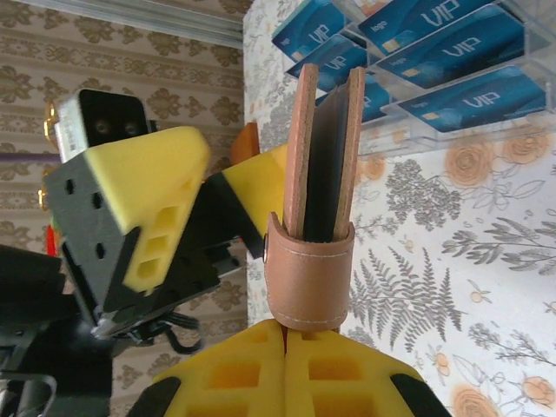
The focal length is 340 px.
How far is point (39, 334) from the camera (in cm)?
20.6
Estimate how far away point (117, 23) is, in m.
0.698
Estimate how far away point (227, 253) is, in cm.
22.2
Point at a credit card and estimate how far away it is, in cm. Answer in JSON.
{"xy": [500, 95], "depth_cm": 20.6}
